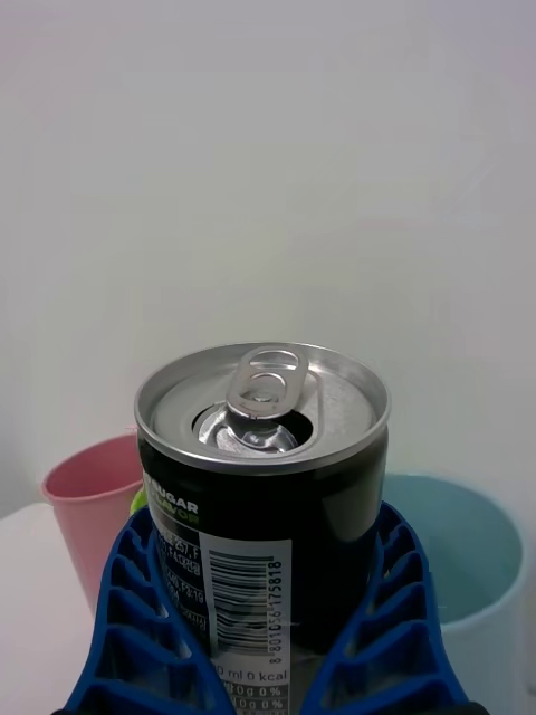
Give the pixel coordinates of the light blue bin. <475, 570>
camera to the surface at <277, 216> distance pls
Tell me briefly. The surface at <277, 216> has a depth from the camera of 41.2 cm.
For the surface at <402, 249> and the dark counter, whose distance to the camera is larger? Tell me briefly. This image doesn't seem to have a dark counter in it.
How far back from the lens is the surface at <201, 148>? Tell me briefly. The camera sees the surface at <201, 148> at a depth of 44.3 cm.
